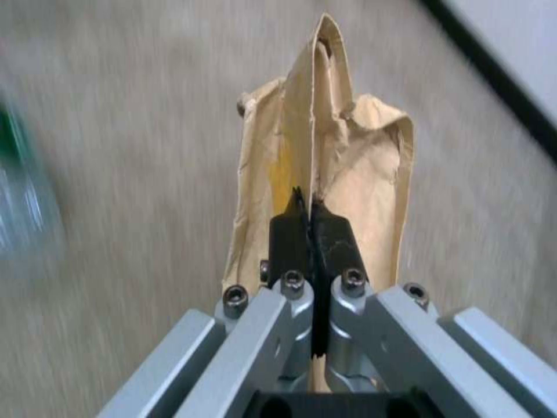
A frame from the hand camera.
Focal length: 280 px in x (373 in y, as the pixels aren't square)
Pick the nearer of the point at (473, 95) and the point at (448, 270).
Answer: the point at (448, 270)
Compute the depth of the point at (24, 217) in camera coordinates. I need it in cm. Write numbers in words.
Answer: eighteen centimetres
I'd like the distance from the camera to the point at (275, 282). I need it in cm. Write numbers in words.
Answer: nine centimetres
